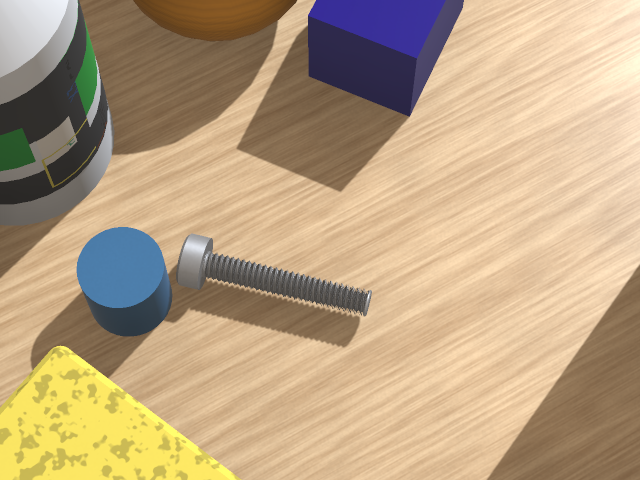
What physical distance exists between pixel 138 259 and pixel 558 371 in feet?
0.398

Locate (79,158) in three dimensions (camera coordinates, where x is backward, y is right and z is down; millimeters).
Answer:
(-398, -68, -23)

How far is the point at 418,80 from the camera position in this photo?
0.416 meters

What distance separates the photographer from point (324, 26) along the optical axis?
1.325ft

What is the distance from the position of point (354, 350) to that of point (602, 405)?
71 mm

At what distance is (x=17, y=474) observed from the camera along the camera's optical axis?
34.8cm

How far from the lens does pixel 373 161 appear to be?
1.388 feet

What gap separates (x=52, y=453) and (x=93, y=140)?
96mm

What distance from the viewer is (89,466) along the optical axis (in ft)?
1.144

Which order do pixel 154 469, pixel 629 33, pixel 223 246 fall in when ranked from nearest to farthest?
pixel 154 469 → pixel 223 246 → pixel 629 33

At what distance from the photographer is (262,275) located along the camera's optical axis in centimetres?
39.6

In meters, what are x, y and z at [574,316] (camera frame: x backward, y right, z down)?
(-0.404, 0.073, 0.022)

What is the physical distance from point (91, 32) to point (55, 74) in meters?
0.087

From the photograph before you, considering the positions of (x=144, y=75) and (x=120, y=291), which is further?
(x=144, y=75)

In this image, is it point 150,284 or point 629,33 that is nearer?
point 150,284

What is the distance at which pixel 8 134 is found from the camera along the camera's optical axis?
0.365 m

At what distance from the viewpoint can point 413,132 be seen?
0.427 meters
